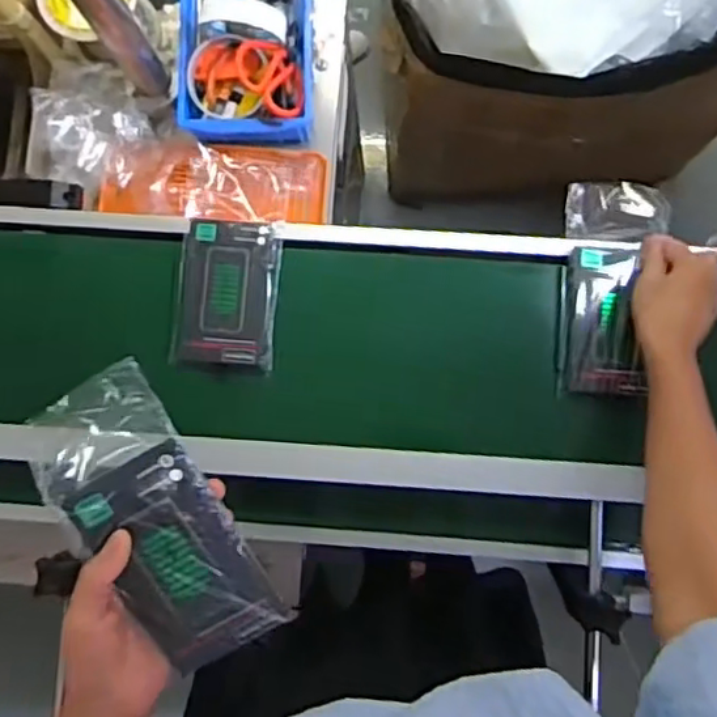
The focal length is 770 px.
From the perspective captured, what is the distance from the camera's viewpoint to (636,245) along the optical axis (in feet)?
2.284

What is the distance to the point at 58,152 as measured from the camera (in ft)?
2.618

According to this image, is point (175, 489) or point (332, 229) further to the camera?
point (332, 229)

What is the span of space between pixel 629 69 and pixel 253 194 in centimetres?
49.3

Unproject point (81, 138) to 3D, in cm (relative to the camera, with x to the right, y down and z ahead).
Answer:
(-28.6, -22.8, 79.1)

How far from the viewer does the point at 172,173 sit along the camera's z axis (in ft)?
2.637

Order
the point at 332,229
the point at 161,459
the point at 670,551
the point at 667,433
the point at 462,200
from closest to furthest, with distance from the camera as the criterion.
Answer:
1. the point at 161,459
2. the point at 670,551
3. the point at 667,433
4. the point at 332,229
5. the point at 462,200

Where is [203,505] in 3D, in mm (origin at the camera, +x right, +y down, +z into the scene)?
(-92, 88, 455)

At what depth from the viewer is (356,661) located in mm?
593

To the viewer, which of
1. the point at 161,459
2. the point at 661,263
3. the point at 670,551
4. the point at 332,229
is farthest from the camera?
the point at 332,229

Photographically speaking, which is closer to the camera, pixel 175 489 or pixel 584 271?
pixel 175 489

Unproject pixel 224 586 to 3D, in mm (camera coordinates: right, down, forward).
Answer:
(-81, 138, 463)

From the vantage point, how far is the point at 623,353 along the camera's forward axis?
2.235 ft

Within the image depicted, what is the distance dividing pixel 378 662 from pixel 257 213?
1.345ft

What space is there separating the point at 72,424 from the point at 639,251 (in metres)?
0.500

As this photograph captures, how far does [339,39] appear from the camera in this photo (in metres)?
0.830

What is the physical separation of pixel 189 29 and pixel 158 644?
0.595 metres

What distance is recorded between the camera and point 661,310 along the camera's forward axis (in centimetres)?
61.7

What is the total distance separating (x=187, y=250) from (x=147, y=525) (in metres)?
0.329

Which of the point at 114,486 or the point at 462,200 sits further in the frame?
the point at 462,200

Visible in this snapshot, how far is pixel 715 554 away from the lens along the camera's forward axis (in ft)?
1.637

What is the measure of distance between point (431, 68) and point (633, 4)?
247mm

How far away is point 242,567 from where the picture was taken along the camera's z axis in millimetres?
466
